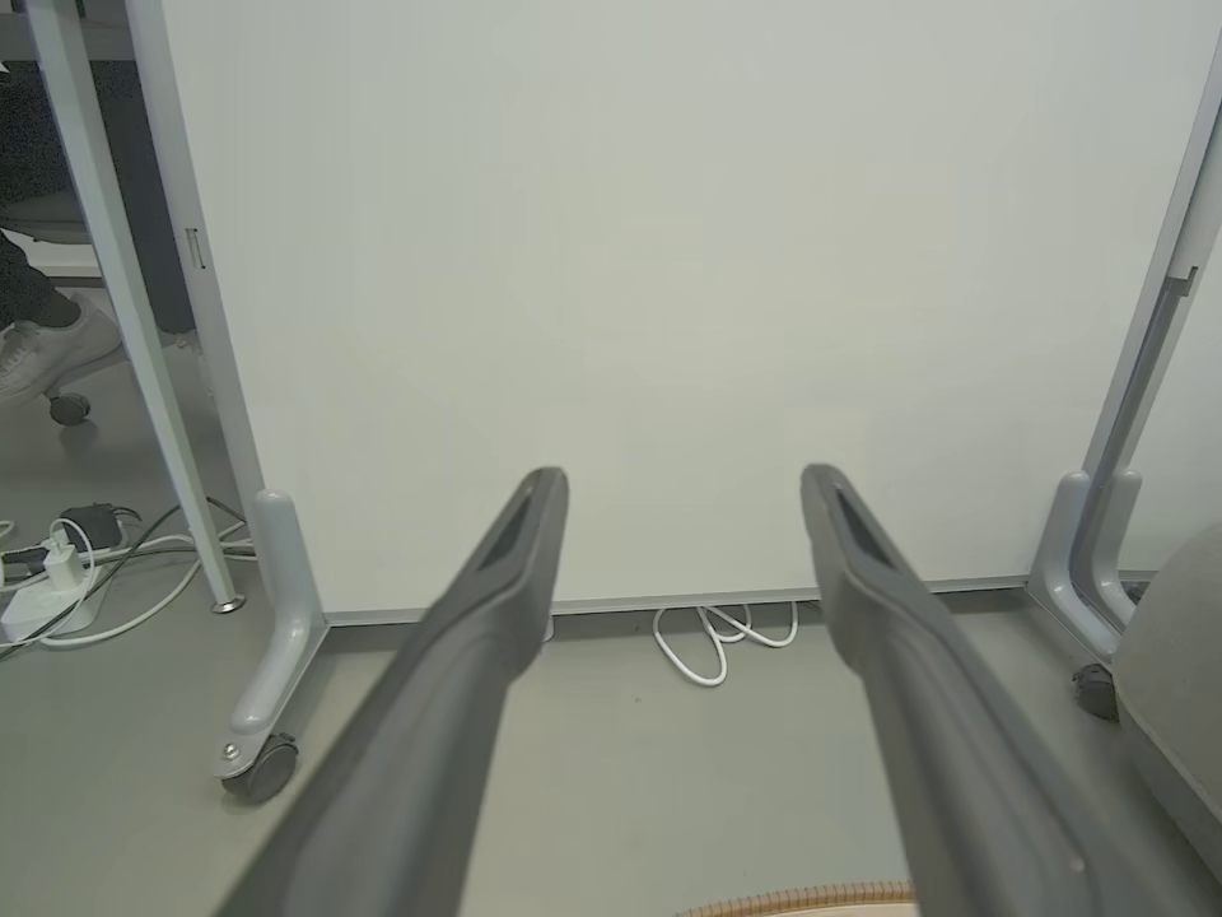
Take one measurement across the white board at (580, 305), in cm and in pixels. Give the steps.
Actual span ≈ 96.4 cm
Edge pixels: (224, 305), (1132, 305)
Span in pixels = 1132 - 224 = 908 px
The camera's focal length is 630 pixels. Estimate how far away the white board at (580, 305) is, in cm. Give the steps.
Depth = focal length · actual span / span in pixels = 630 · 96.4 / 908 = 66.9 cm
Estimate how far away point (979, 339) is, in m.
0.708
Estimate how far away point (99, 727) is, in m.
0.665
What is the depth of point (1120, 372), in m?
0.755
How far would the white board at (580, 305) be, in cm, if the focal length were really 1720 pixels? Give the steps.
Depth = focal length · actual span / span in pixels = 1720 · 96.4 / 908 = 182.6 cm
